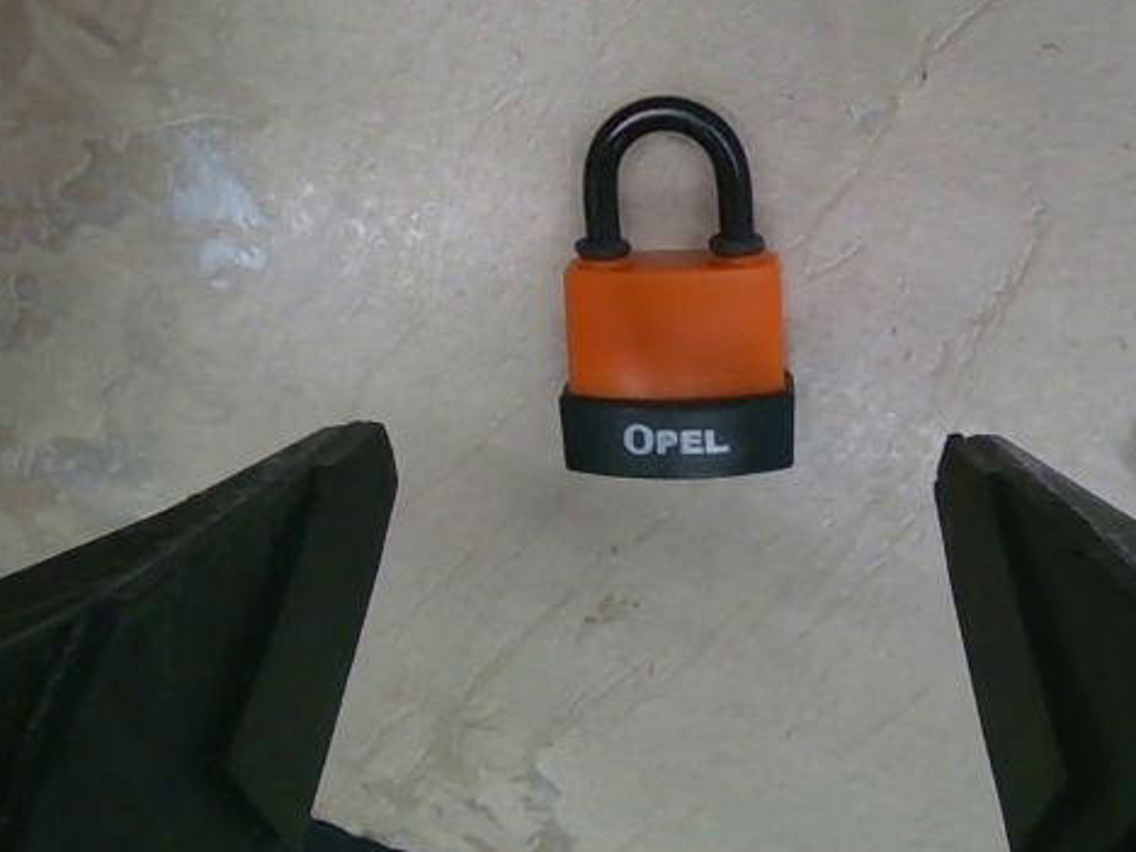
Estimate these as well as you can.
Operator: Hey, how would you shift the padlock at (676, 406) so it ends up where the shackle at (661, 115) is? Use the camera's left/right, up/down and forward/back. Report lengths in cm.
Robot: left 0.3 / up 5.5 / back 0.4
Operator: Is the width of the padlock greater than 8 cm? Return a boolean.
Robot: false
